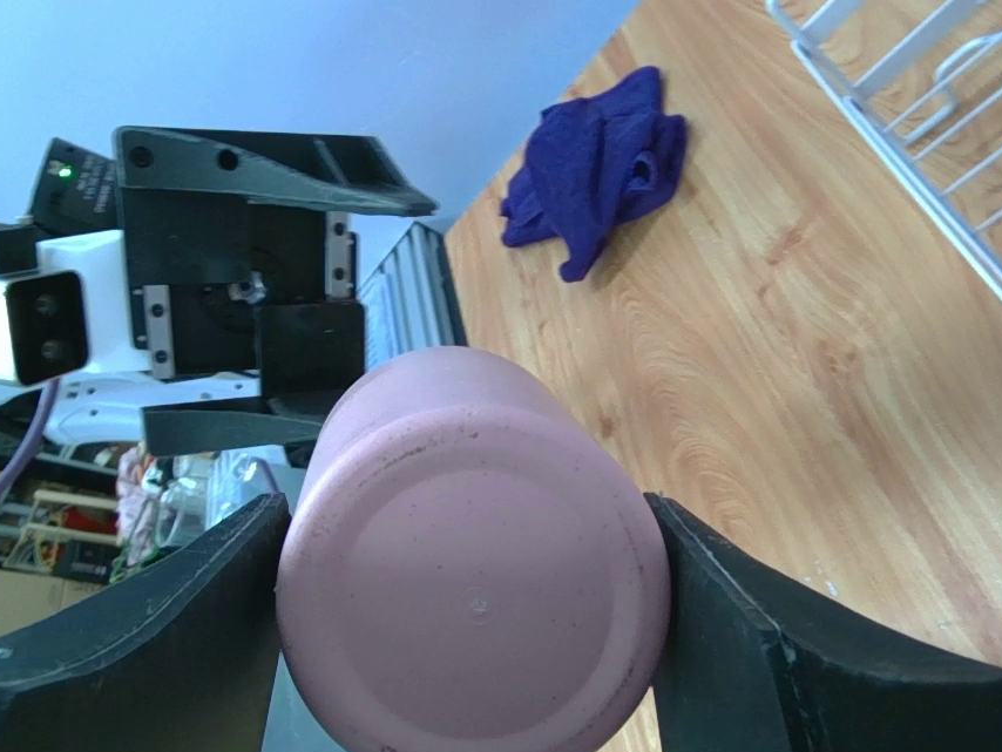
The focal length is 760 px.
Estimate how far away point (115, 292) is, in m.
0.308
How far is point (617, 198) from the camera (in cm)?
55.2
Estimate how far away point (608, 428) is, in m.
0.549
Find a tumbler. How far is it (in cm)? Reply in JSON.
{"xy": [472, 600], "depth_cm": 11.5}
